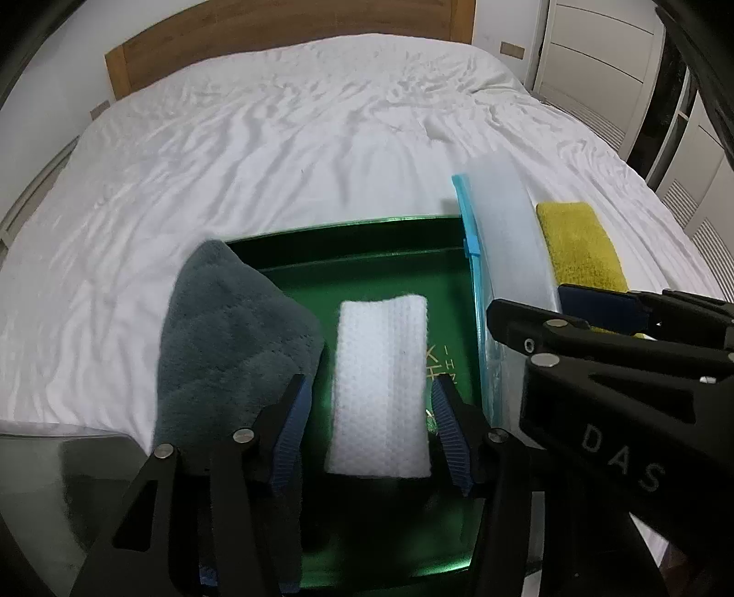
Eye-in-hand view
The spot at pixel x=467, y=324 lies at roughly 157 mm from the camera.
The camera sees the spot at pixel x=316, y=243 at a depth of 173 mm.
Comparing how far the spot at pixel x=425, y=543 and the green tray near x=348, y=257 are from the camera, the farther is the green tray near x=348, y=257.
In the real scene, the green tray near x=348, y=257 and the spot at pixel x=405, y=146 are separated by 183 mm, point to point.
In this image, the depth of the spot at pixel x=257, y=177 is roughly 251 mm.
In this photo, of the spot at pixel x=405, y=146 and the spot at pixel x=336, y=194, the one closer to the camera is the spot at pixel x=336, y=194.
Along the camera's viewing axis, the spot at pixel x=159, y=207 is 236 mm out.
